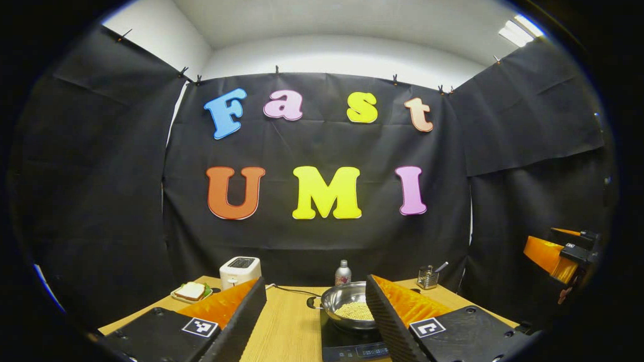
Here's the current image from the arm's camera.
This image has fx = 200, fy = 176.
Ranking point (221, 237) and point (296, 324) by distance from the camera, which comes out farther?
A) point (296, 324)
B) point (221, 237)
B
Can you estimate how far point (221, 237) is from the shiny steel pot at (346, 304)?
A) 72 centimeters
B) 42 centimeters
A
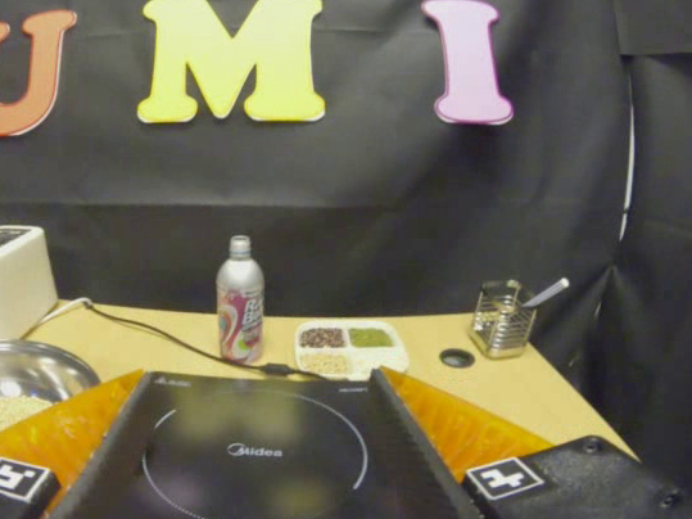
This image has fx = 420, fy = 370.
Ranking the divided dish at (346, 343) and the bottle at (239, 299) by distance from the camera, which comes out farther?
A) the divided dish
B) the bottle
A
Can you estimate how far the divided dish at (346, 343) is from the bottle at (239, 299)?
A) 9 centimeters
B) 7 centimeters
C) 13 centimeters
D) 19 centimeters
D
